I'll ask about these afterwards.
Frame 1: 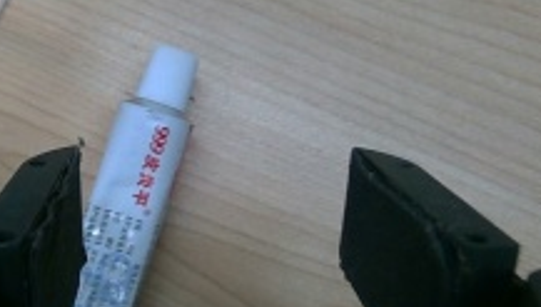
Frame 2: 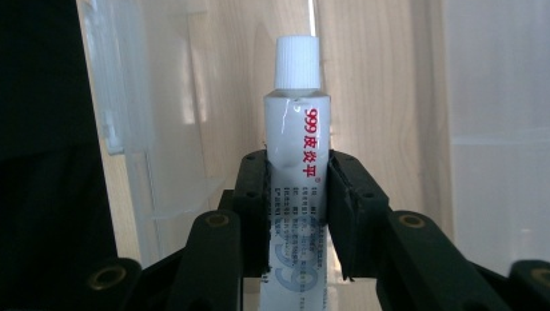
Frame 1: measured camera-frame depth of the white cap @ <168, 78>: 158 millimeters.
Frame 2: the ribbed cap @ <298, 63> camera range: 92 millimeters.
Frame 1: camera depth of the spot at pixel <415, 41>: 177 millimeters.
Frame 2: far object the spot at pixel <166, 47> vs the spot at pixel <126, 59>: The spot at pixel <166, 47>.
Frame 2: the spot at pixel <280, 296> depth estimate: 97 millimeters.
